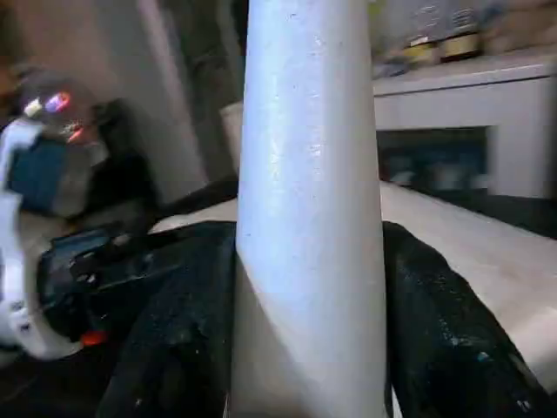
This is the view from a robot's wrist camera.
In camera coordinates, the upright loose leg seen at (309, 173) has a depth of 8.2 centimetres.
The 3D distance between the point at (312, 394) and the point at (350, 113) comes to 6.6 centimetres.
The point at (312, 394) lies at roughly 7.3 centimetres from the camera.
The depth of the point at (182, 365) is 6.1 centimetres.
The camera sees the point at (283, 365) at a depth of 7.4 centimetres.
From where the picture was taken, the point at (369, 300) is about 7.8 centimetres away.
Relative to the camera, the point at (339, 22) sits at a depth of 9.3 centimetres.
